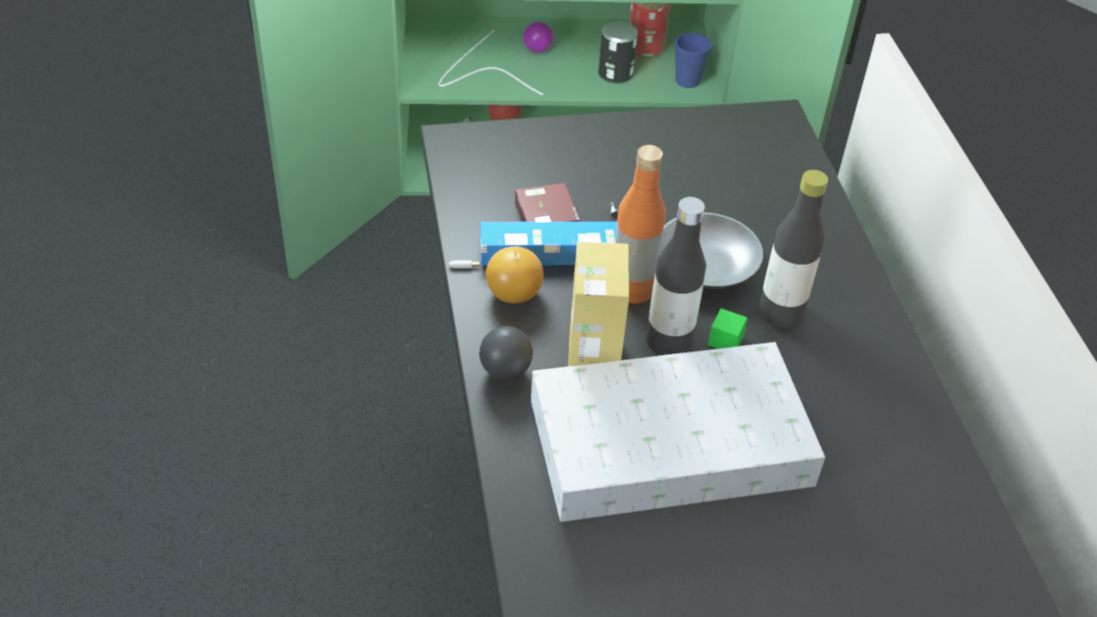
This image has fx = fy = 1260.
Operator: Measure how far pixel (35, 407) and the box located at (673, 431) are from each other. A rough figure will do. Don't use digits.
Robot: five feet
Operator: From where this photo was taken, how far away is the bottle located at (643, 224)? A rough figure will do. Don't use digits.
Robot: five feet
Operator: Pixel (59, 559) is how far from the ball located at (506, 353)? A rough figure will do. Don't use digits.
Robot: three feet
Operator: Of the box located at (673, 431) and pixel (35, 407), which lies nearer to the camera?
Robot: the box located at (673, 431)
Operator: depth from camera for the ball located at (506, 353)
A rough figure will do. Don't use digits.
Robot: five feet
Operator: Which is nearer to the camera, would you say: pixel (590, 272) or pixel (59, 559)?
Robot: pixel (590, 272)
